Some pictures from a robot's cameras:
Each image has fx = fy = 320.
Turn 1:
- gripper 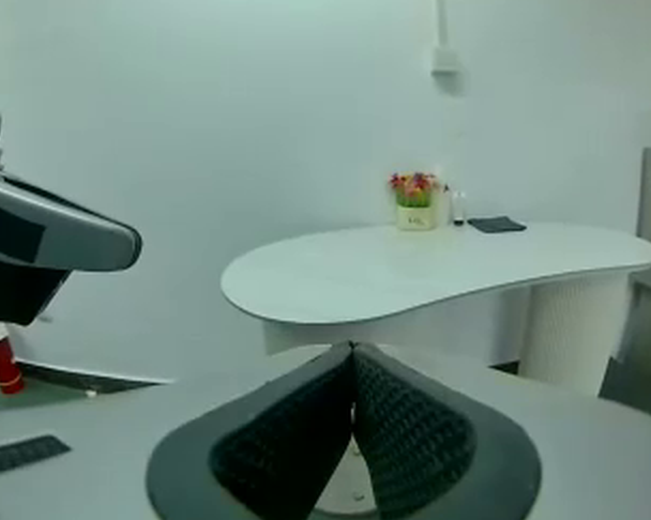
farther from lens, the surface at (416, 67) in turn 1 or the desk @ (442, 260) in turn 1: surface at (416, 67) in turn 1
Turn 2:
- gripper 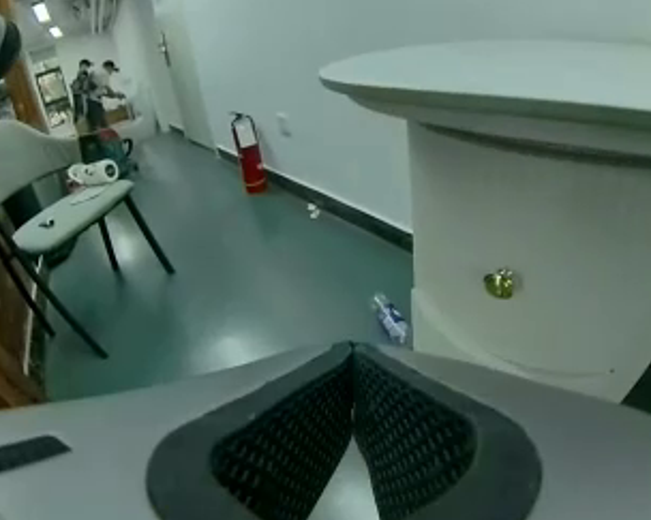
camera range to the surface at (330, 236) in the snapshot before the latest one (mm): 1040
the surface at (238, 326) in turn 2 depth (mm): 1057
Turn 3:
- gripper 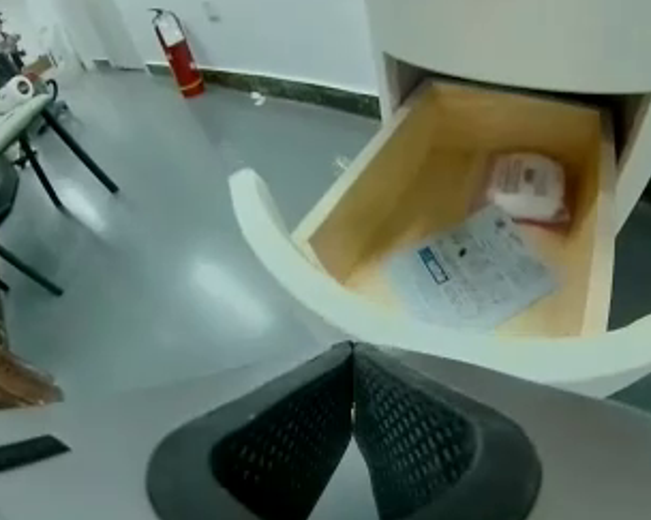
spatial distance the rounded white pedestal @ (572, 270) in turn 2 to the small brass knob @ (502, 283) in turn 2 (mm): 59
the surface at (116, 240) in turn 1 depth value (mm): 138
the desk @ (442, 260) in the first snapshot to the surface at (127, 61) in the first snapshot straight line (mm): 1224
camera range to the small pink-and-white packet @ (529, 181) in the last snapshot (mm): 313
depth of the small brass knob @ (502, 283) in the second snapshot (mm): 246
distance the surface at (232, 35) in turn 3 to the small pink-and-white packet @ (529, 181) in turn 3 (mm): 1335
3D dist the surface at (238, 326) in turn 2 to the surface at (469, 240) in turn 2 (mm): 922
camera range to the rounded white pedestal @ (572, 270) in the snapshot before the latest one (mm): 199
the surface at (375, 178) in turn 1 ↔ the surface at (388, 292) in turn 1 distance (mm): 551
